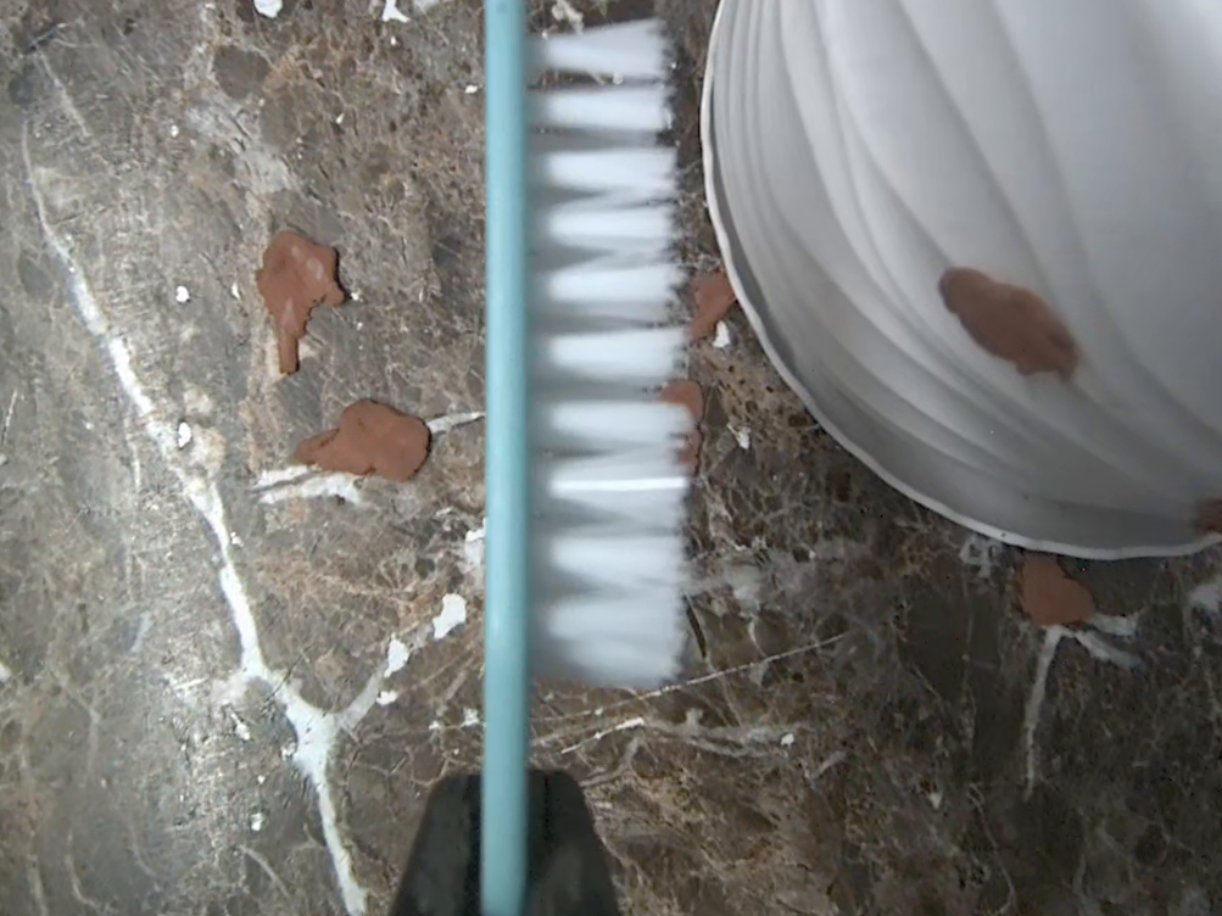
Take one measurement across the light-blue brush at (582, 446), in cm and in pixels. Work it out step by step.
Real span ≈ 2.0 cm
Edge pixels: (487, 446), (683, 448)
Span in pixels = √((683 - 487)² + (448 - 446)²) = 196 px
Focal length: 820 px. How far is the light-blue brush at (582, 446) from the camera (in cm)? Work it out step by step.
Depth = focal length × real span / span in pixels = 820 × 2.0 / 196 = 8.4 cm
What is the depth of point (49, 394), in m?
0.25
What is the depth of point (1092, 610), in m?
0.24
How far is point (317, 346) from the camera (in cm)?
25.0
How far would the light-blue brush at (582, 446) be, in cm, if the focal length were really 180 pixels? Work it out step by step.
Depth = focal length × real span / span in pixels = 180 × 2.0 / 196 = 1.8 cm
